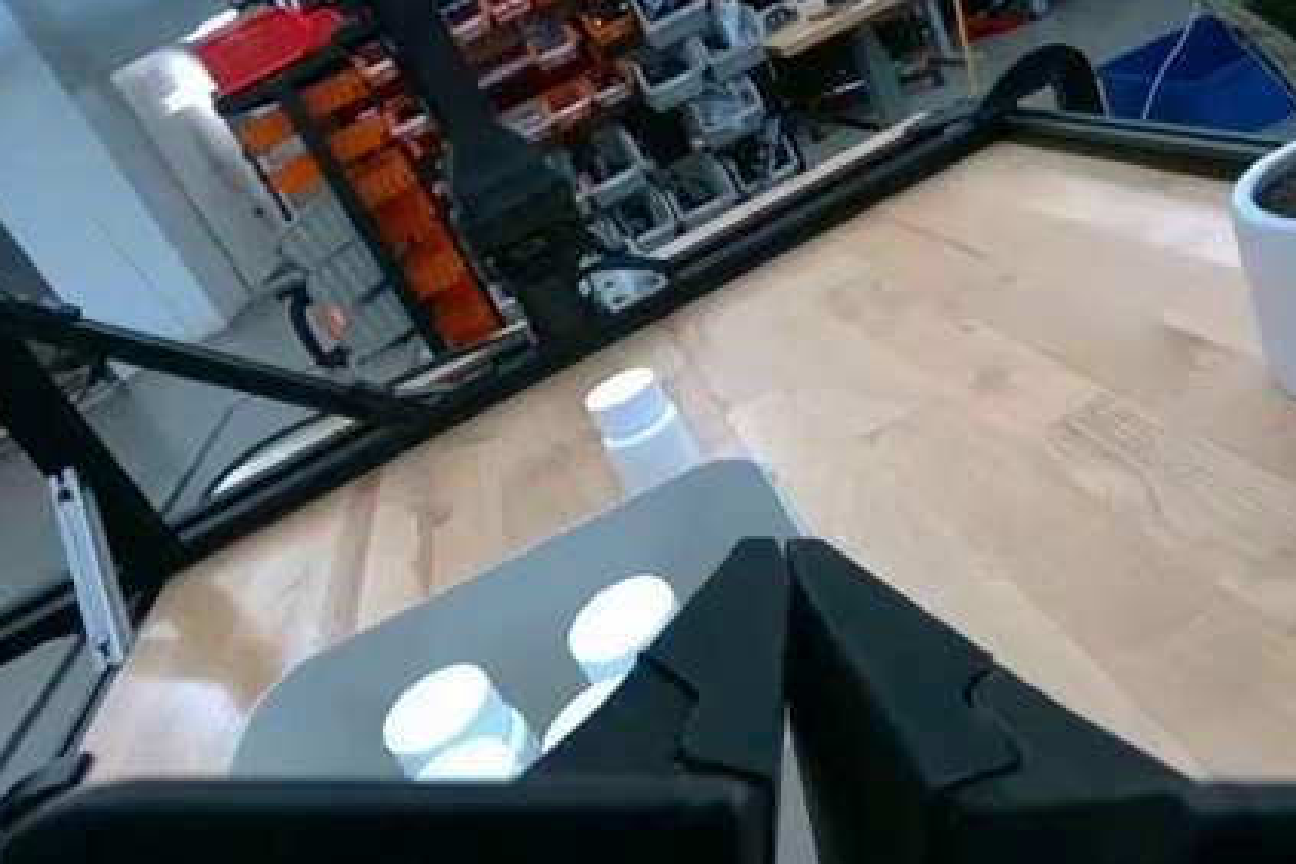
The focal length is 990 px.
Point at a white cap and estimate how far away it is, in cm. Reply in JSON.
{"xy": [623, 402], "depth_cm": 46.2}
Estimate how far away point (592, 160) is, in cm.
259.2
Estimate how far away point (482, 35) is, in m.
2.40
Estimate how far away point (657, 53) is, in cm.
244.2
